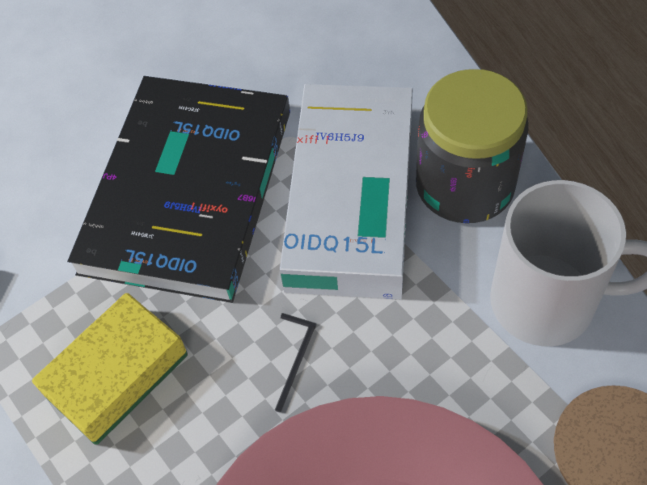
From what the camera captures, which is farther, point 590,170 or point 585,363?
point 590,170

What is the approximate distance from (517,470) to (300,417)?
151 mm

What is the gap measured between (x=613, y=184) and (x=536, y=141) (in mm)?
170

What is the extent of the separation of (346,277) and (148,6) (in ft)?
1.23

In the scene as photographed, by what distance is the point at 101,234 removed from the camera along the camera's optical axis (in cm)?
72.6

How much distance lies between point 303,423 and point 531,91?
1.37m

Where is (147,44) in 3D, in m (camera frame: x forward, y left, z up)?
(0.859, 0.165, 0.186)

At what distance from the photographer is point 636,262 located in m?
1.65

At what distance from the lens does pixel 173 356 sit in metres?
0.67

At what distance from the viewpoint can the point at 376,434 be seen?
639 mm

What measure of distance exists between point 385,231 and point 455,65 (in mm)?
212

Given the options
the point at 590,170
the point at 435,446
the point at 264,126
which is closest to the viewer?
the point at 435,446

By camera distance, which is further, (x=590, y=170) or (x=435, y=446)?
(x=590, y=170)

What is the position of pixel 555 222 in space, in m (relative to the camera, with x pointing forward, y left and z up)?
(0.673, -0.170, 0.015)

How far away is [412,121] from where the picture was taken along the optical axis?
79.5cm

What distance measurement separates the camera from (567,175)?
1754 millimetres

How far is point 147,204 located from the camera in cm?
73.8

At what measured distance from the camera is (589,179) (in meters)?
1.75

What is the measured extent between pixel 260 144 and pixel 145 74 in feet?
0.50

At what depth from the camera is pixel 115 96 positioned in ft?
2.72

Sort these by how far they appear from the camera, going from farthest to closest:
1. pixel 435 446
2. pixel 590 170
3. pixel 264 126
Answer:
pixel 590 170, pixel 264 126, pixel 435 446

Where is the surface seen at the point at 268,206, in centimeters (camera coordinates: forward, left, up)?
(75.8, 4.6, 3.0)
